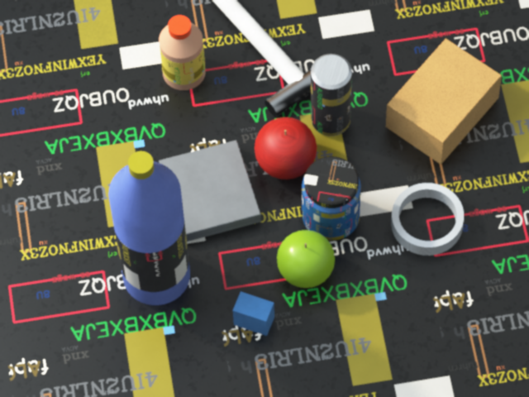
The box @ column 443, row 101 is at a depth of 10 feet.
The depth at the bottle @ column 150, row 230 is 9 feet.
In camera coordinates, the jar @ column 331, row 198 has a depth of 10 feet.
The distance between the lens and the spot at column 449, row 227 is 10 feet.
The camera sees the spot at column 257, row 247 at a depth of 10 feet.
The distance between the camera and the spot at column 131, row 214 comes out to 9 feet.
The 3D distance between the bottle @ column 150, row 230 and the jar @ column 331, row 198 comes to 1 foot.
